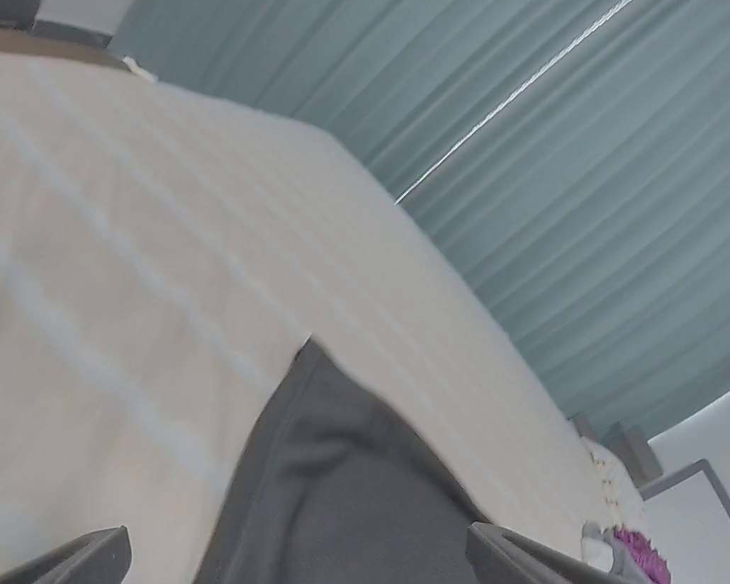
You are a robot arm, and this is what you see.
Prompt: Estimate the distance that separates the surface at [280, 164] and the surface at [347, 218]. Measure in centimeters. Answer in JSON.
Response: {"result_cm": 14.0}

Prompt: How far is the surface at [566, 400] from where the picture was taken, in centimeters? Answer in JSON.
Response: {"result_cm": 161.3}

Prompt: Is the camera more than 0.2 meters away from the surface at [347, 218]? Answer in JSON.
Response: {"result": true}

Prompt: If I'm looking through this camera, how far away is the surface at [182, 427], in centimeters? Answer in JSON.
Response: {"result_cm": 15.0}

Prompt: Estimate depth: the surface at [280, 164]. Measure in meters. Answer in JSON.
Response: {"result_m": 0.552}

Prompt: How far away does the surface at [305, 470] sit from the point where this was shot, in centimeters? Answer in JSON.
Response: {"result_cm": 18.4}

